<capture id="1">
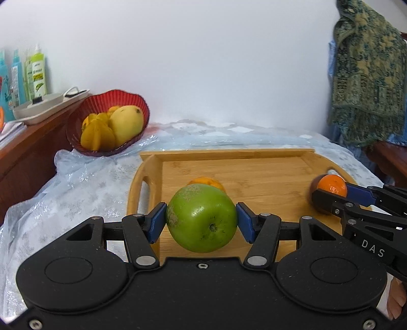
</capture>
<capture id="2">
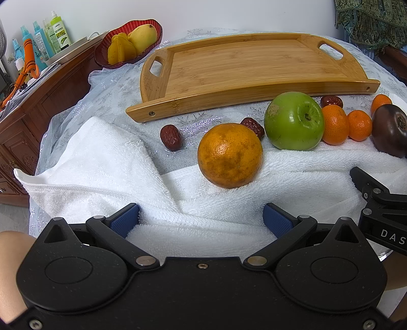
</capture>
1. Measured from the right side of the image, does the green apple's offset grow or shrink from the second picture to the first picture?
Grow
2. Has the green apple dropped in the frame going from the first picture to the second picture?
No
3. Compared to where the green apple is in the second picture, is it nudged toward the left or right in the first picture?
Left
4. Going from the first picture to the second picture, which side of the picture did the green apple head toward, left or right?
Right
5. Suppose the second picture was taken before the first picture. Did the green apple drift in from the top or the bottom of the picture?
The top
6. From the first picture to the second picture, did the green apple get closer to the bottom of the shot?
No
